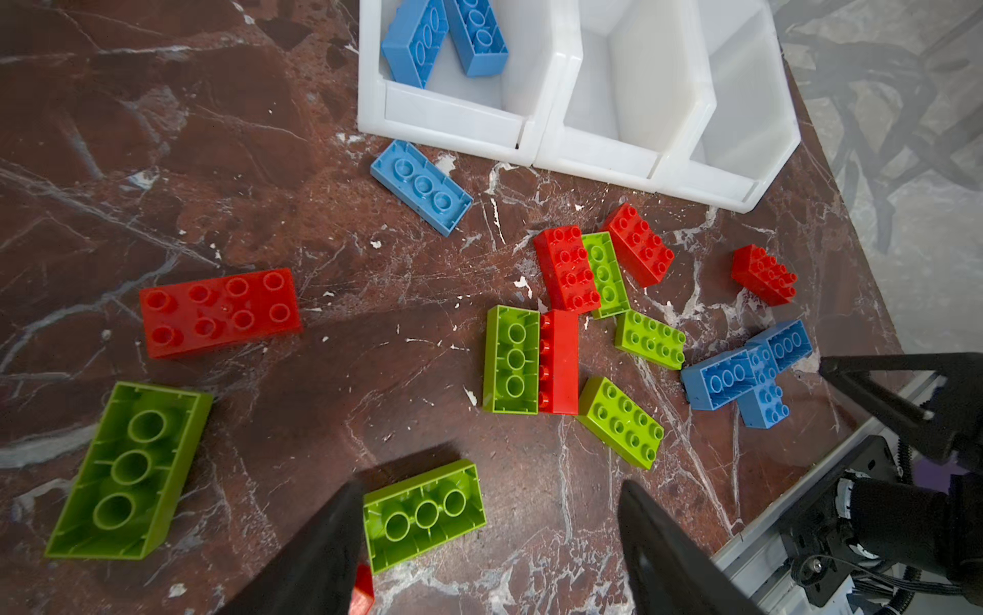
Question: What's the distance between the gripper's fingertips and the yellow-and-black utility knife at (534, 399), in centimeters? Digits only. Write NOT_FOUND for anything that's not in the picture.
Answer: NOT_FOUND

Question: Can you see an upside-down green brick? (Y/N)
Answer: Y

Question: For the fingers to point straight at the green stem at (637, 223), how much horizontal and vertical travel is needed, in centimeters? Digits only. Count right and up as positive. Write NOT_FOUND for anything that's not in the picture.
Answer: NOT_FOUND

